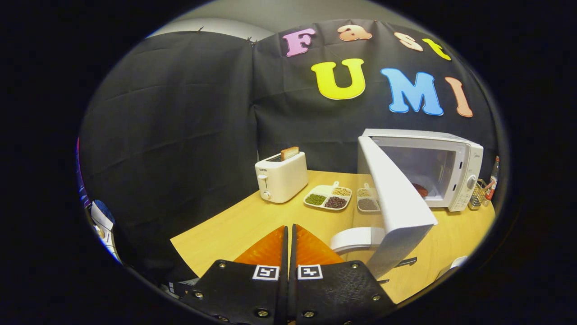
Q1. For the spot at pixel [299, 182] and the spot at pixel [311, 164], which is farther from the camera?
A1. the spot at pixel [311, 164]

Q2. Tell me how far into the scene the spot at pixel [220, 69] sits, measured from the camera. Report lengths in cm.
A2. 61.9 centimeters

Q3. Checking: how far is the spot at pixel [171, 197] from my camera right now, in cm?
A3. 53.9 centimeters

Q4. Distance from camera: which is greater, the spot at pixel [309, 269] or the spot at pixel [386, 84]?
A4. the spot at pixel [386, 84]

